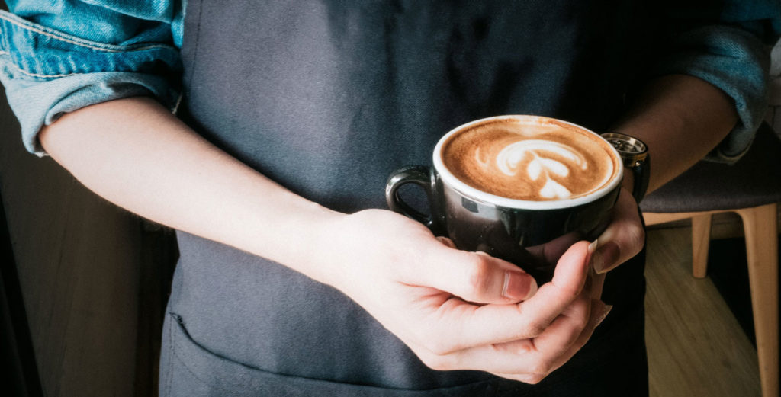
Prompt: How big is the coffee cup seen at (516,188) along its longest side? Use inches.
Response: 4.9 inches

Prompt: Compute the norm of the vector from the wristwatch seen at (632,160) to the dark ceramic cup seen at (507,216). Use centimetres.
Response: 12.1 centimetres

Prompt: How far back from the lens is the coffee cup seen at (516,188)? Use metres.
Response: 0.377 metres

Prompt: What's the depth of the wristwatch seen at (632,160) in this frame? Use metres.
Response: 0.431 metres

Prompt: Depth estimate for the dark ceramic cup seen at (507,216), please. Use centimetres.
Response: 35.5 centimetres

